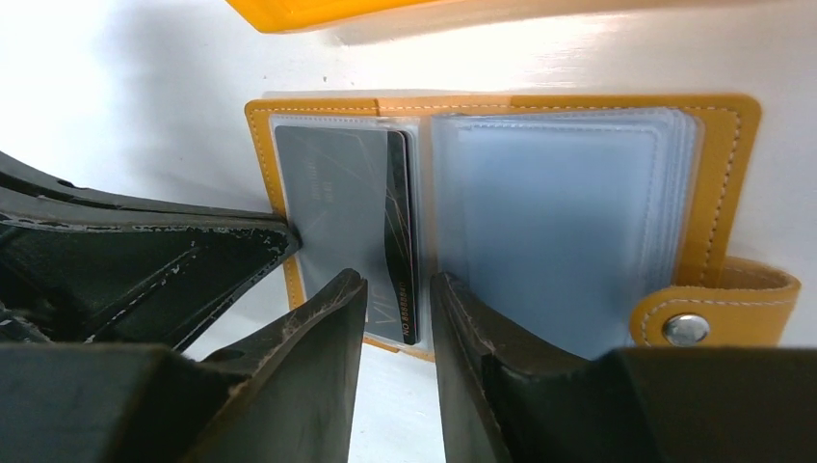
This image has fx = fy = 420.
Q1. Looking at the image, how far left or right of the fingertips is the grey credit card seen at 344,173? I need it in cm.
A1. Left: 2.0 cm.

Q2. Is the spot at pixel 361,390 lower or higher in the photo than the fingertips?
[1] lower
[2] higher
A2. 1

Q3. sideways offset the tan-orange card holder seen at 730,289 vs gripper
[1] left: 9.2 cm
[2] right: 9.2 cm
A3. 2

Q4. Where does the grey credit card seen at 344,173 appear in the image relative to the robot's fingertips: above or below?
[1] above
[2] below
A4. 1

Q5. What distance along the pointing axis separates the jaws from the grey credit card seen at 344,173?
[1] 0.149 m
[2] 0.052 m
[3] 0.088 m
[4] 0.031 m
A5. 4

